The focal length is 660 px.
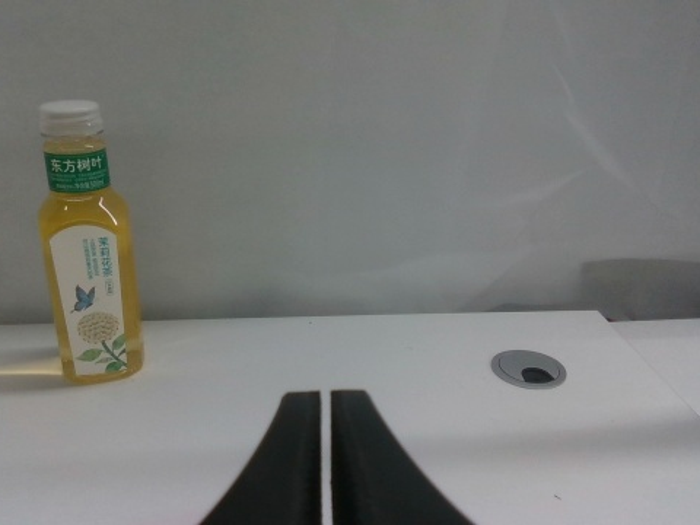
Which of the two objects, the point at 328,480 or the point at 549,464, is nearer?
the point at 328,480

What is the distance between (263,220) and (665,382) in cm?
36.0

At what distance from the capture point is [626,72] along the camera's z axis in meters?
0.60

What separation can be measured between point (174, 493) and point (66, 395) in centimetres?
14.6

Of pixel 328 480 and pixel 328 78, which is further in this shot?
pixel 328 78

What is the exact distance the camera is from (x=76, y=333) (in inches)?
18.89

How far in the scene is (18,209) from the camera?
564 millimetres

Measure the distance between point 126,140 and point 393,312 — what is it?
301 millimetres

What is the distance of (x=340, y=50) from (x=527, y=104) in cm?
17.6

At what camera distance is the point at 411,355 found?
0.57 m

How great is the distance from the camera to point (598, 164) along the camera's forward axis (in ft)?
2.09

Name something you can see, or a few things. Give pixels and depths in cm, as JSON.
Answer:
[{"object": "yellow-drink bottle", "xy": [91, 250], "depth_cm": 45.9}]

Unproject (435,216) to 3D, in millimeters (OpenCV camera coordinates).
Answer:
(80, -43, 629)

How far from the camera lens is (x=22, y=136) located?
53.9 cm

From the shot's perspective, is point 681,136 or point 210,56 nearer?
point 210,56

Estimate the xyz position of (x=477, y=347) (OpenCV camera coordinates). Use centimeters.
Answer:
(11.0, 7.4, 58.1)

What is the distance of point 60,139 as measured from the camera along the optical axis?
17.31 inches

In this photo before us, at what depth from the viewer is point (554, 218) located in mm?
652
